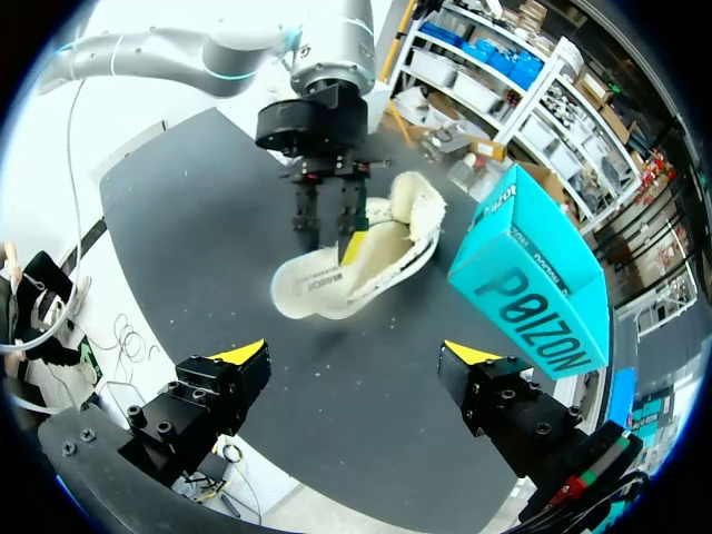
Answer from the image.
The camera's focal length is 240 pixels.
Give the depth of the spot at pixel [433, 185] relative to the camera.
approximately 51.6cm

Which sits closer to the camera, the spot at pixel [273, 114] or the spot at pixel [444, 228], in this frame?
the spot at pixel [273, 114]

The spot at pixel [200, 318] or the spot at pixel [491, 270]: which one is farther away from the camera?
the spot at pixel [491, 270]

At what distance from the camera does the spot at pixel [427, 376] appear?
approximately 30.7cm

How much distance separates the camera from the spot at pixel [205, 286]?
approximately 28.5cm

